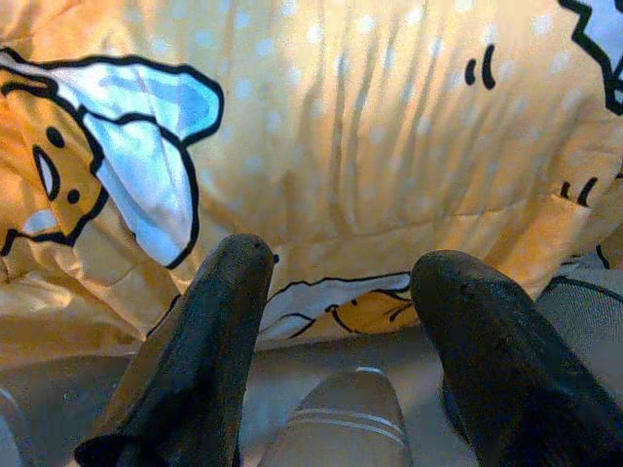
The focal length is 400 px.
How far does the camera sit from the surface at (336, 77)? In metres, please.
0.240 metres.

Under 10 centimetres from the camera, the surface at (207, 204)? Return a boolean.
False

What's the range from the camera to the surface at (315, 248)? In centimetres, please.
31.8 centimetres.

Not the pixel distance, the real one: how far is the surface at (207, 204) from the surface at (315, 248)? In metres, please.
0.098 metres.

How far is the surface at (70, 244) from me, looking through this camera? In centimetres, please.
26.8 centimetres.

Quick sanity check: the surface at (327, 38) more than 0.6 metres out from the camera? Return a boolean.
False

